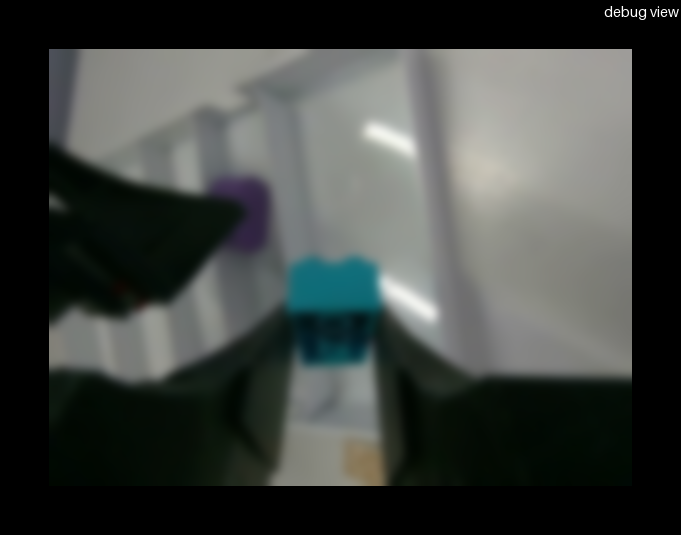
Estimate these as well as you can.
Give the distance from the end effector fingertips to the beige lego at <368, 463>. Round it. 0.20 metres.
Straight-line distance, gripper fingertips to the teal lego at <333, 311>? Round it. 0.02 metres.
